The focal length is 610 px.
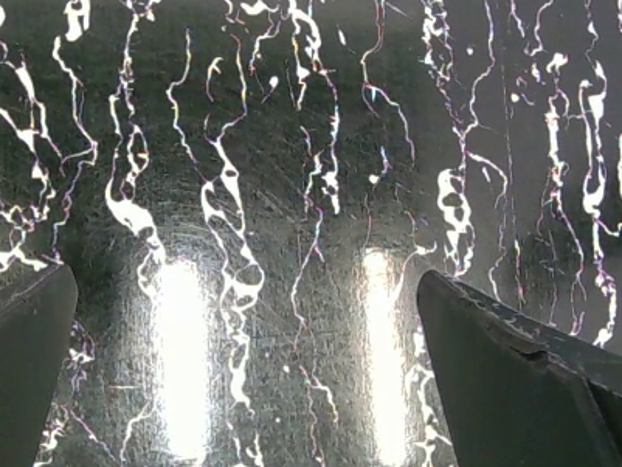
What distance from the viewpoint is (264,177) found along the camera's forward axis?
0.367 m

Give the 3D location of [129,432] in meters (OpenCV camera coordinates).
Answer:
(-0.099, 0.108, 0.326)

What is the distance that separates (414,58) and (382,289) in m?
0.159

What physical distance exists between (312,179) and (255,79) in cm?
7.1

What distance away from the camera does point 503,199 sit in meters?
0.441

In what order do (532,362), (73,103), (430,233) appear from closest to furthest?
(532,362)
(73,103)
(430,233)

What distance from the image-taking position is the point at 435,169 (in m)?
0.418

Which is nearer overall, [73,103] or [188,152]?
[73,103]

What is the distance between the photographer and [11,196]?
1.004 feet

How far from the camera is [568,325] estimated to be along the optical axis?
459 mm

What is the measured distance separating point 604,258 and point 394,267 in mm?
183

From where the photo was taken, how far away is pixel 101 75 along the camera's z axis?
0.329m

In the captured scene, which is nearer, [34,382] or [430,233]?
[34,382]

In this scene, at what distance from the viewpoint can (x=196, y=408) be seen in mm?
342

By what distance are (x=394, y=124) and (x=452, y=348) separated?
0.293 m

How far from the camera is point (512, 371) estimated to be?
0.338ft

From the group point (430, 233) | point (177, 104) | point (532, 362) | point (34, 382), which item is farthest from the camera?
point (430, 233)

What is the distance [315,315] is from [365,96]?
146 mm

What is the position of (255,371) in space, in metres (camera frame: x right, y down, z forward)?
(-0.033, 0.081, 0.357)

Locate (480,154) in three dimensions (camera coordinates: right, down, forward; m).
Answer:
(0.118, -0.056, 0.435)

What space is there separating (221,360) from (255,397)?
31mm

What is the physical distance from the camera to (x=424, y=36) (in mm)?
422

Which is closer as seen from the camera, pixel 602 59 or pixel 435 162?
pixel 435 162
